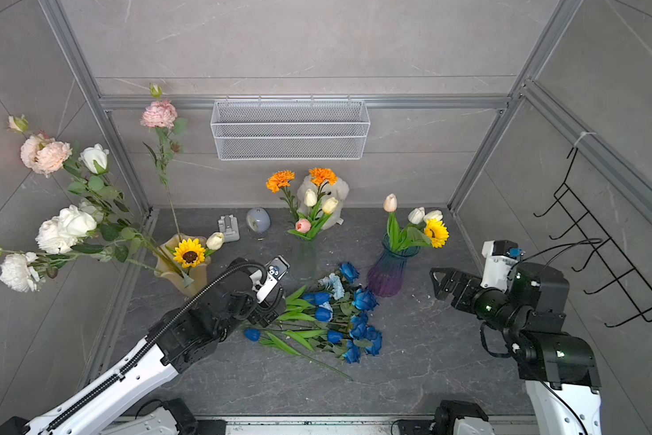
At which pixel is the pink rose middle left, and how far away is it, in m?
(158, 114), 0.748 m
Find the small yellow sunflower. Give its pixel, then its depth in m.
(189, 253), 0.778 m
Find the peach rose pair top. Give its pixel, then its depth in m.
(43, 154), 0.625 m
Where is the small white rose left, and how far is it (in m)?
(16, 271), 0.526 m
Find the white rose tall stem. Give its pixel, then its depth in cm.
(95, 157), 70.1 cm
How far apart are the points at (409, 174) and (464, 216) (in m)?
0.29
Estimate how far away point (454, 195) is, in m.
1.22
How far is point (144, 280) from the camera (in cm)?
103.7
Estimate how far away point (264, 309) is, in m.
0.61
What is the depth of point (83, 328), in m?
0.90
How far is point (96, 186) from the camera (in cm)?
69.3
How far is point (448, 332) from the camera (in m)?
0.92
